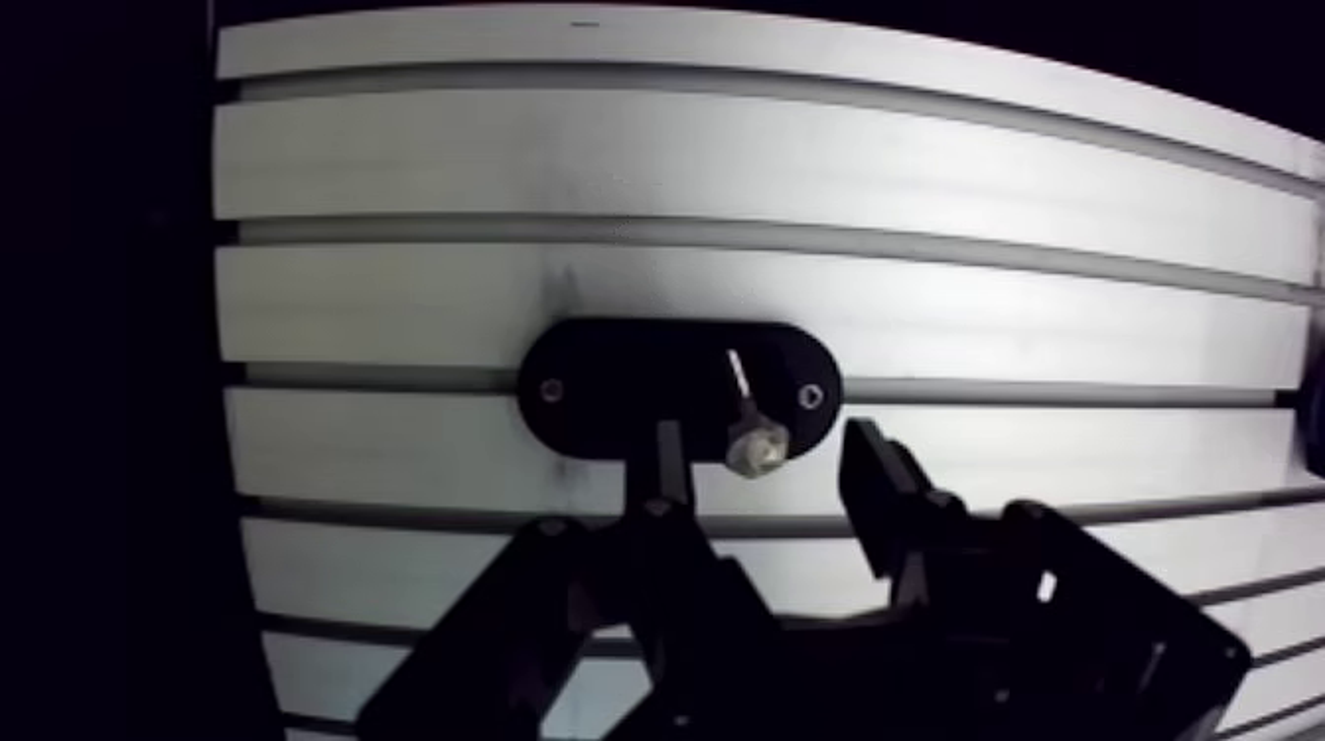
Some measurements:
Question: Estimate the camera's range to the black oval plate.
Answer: 23.3 centimetres

